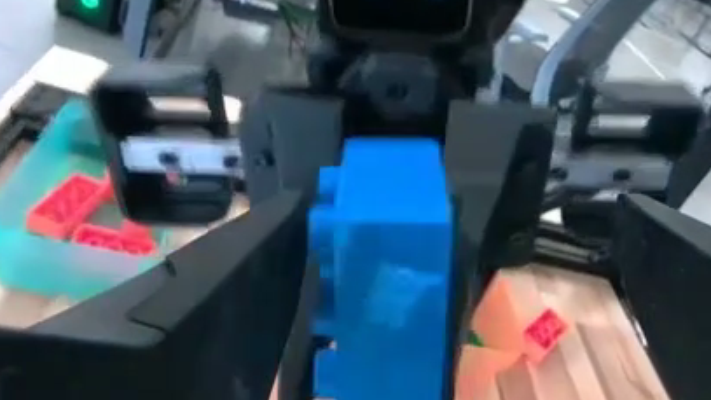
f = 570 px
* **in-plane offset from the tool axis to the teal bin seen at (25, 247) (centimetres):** 31 to the left, 17 down
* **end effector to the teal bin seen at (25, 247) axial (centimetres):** 26
